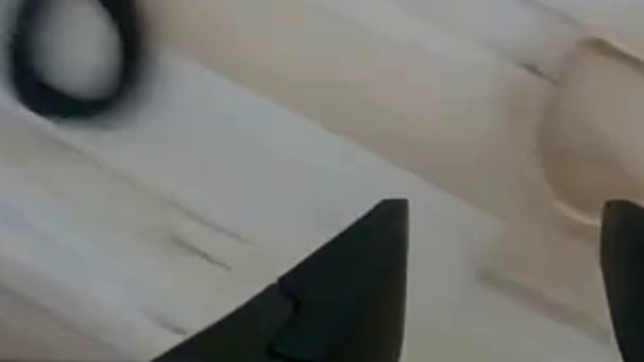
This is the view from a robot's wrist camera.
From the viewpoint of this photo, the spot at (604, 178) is 19.5 cm away.
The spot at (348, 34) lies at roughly 21.0 cm from the camera.
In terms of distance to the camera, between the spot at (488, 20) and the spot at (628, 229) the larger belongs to the spot at (488, 20).
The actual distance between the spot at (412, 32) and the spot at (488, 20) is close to 2.3 cm.
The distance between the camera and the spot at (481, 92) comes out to 20.2 cm.
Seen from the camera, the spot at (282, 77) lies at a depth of 21.8 cm.
